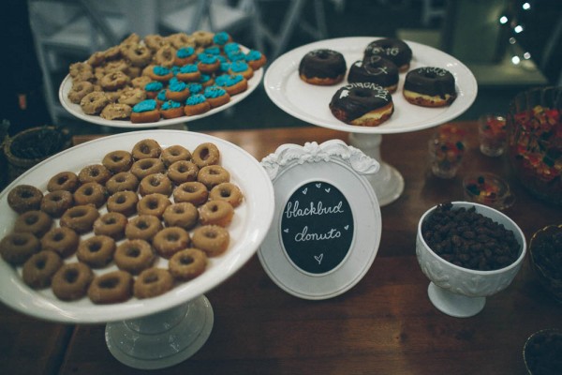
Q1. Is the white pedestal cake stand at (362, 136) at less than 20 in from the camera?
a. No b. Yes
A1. a

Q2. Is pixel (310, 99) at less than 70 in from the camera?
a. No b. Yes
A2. b

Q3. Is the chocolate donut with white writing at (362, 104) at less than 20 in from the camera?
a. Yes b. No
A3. b

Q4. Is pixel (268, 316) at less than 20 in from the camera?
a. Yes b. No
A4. b

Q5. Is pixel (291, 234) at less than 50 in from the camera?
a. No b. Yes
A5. b

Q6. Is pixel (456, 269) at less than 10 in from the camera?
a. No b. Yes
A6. a

